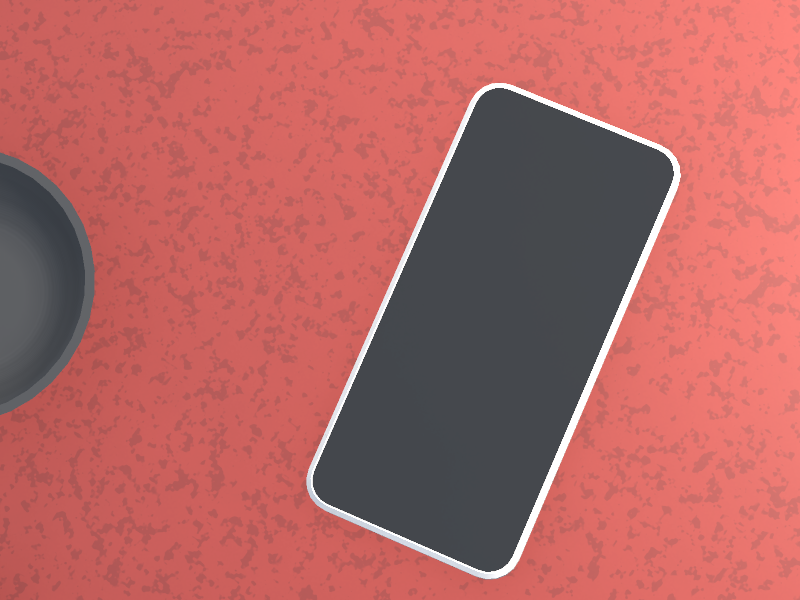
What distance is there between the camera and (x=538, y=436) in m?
0.694

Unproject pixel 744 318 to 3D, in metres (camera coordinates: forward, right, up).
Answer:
(0.703, 0.106, -0.006)

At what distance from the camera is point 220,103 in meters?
0.726

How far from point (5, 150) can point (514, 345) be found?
0.175 m

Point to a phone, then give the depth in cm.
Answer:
(493, 330), 70.0 cm

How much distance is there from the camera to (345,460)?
69.7cm

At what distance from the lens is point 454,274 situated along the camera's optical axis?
703mm

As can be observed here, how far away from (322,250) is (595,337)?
0.090 m

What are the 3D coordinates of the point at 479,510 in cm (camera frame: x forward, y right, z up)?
(69.1, 2.4, -6.4)

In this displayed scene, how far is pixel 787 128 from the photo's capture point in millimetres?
711

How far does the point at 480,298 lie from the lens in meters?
0.702

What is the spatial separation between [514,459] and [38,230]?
0.541 ft

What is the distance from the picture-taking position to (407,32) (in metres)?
0.725

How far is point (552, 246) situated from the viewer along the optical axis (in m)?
0.703

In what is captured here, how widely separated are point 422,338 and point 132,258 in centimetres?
9.6
